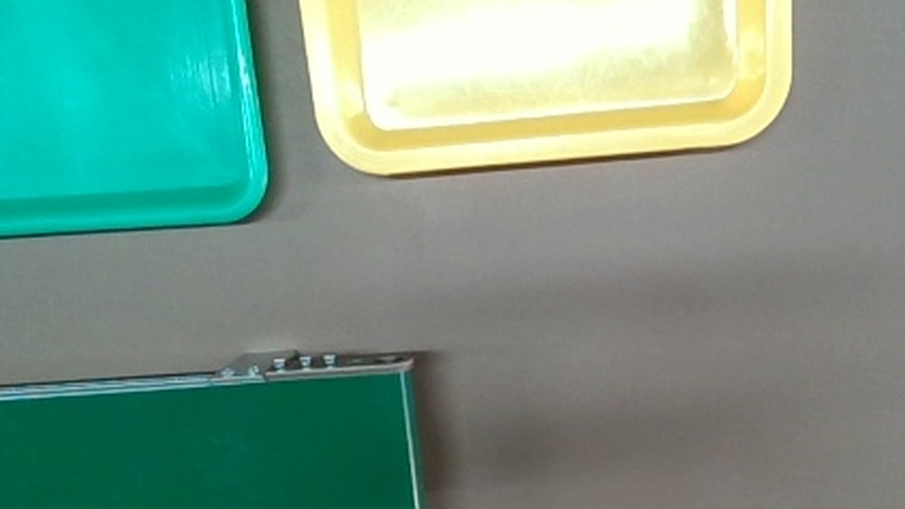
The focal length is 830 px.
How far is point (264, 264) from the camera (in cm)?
51.7
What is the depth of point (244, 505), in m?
0.48
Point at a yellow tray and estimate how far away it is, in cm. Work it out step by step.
Location: (510, 11)
Opposite edges: (304, 17), (790, 17)
Span in the image = 790 − 304 = 486 px
Real span ≈ 26.4 cm
Depth = focal length × real span ÷ span in the image = 830 × 26.4 ÷ 486 = 45.1 cm
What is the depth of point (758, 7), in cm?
45.0
